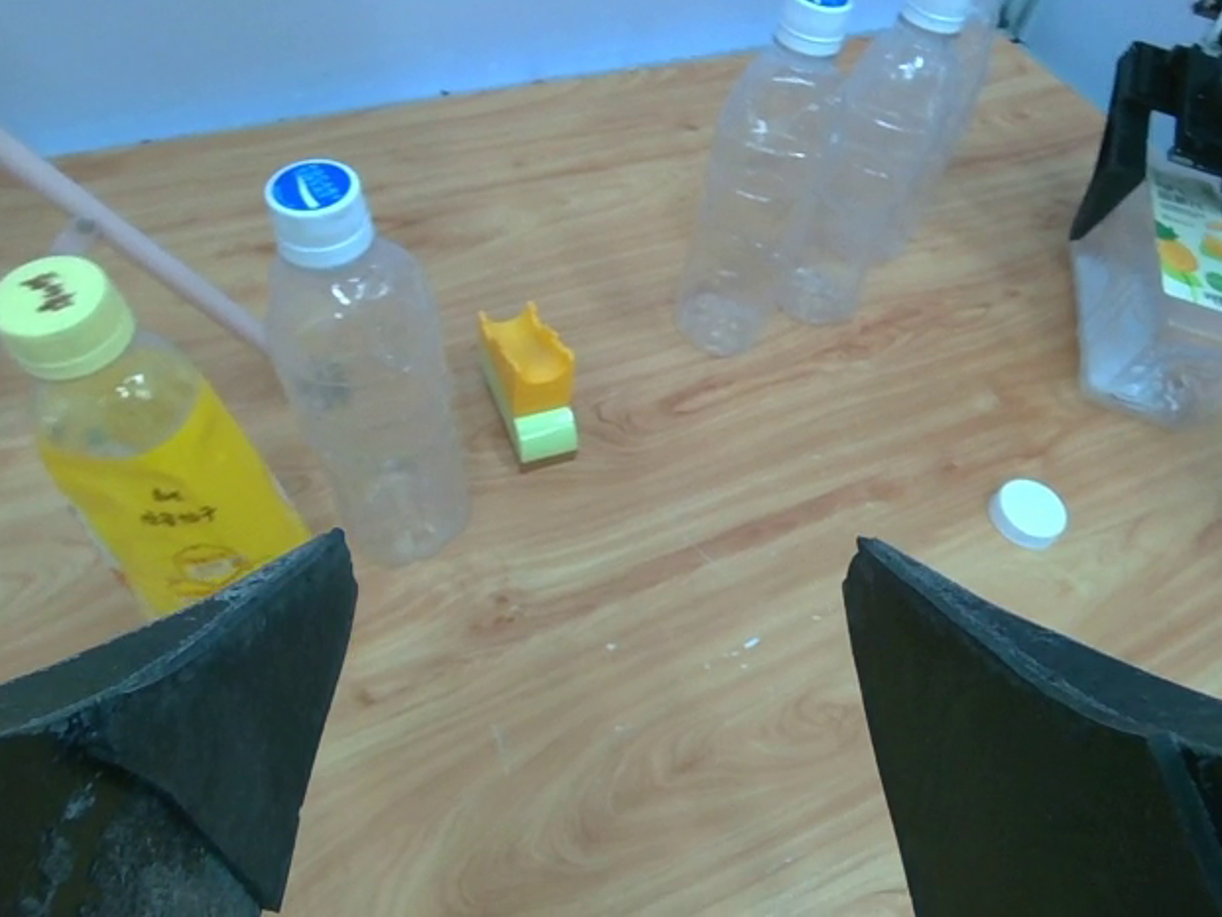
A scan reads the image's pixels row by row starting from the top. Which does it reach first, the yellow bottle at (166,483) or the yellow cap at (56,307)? the yellow cap
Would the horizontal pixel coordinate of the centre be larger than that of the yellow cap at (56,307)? yes
